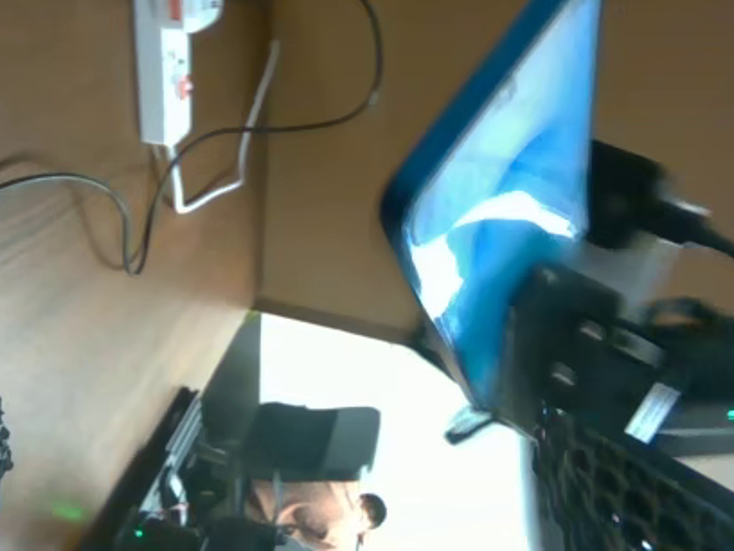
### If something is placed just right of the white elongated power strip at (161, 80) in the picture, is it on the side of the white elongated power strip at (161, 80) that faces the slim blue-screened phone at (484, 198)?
Yes

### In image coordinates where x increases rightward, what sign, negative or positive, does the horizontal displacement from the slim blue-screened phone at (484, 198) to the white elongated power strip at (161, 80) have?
Negative

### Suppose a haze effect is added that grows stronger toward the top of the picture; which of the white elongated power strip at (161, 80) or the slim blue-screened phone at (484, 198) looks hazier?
The white elongated power strip

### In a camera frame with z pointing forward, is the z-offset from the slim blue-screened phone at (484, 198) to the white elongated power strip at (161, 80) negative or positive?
Positive

